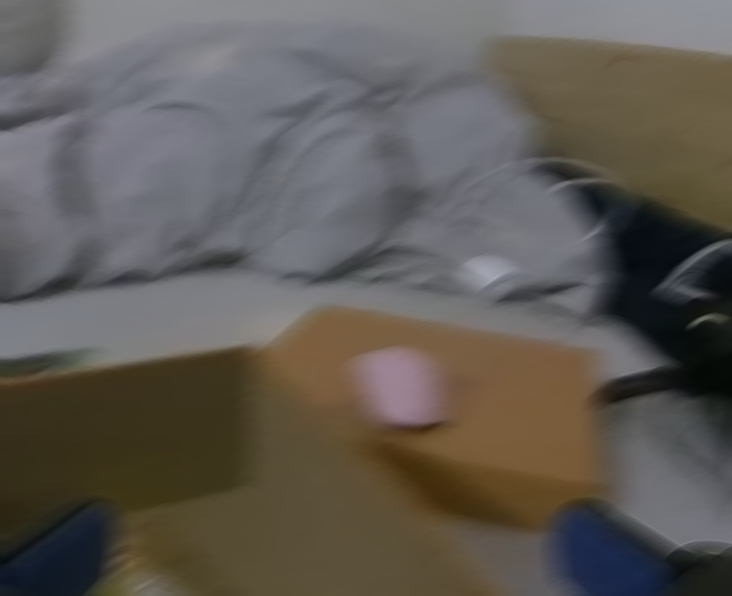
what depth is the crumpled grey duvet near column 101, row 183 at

Depth: 90.0 centimetres.

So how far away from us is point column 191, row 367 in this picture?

The depth is 42.2 centimetres.

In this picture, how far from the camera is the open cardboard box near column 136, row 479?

42.5 centimetres, roughly.

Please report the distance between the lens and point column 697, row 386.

About 58.0 centimetres.

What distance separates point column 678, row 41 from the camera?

It's roughly 115.8 centimetres from the lens.

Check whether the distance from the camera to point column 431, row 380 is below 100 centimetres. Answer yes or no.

Yes.

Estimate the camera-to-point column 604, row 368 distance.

I'd estimate 76.4 centimetres.

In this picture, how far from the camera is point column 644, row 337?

About 83.4 centimetres from the camera.

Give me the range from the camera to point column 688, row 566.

About 9.6 centimetres.

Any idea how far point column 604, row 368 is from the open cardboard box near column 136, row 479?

My estimate is 54.6 centimetres.

